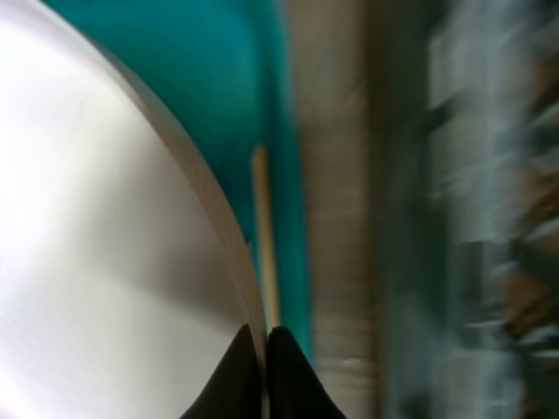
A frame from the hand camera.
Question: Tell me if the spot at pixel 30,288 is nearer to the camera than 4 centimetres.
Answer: no

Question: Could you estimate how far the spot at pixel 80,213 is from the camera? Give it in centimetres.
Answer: 9.4 centimetres

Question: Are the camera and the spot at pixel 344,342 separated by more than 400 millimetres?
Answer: no

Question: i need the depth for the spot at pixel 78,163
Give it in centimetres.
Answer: 9.1 centimetres

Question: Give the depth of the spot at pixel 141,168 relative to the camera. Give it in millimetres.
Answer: 90 millimetres

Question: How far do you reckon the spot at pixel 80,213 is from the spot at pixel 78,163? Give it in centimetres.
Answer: 1.3 centimetres

